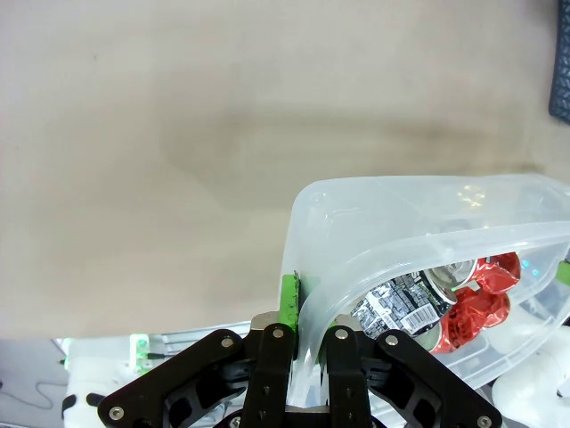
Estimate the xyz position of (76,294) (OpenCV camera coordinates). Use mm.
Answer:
(-255, 92, 329)

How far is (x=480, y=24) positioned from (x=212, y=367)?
0.415 metres

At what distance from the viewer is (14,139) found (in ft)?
0.739

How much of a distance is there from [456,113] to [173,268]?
1.231ft

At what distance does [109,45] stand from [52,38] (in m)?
0.058

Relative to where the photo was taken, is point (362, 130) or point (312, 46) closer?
point (312, 46)

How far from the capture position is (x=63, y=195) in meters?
0.269

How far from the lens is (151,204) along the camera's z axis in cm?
30.2

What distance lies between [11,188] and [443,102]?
18.86 inches

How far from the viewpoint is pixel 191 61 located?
0.803 feet

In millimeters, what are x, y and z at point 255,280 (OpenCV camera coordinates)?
(-36, 74, 383)

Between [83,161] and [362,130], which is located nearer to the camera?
[83,161]

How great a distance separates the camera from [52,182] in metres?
0.259

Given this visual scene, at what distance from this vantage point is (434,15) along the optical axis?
0.870 ft

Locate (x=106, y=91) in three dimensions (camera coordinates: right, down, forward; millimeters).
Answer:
(-155, -111, 236)

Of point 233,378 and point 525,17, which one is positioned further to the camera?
point 525,17

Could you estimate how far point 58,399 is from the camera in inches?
65.66

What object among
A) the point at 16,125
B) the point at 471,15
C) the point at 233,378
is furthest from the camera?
the point at 471,15

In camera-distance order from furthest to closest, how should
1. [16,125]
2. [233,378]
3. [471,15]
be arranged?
[471,15]
[16,125]
[233,378]

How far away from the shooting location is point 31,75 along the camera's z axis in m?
0.204

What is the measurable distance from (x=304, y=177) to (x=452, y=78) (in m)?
0.207

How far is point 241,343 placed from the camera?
103 mm

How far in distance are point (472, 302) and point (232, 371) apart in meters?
0.265
